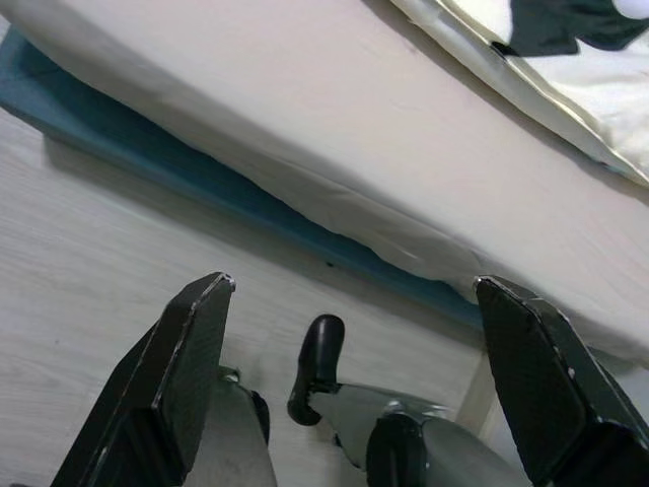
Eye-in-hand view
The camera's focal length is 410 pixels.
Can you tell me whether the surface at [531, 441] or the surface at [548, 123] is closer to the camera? surface at [531, 441]
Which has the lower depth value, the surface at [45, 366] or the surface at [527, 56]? surface at [527, 56]
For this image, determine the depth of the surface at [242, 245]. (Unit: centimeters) 65.4
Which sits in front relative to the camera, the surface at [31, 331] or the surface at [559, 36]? surface at [559, 36]
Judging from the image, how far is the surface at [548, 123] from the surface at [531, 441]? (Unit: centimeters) 33.1
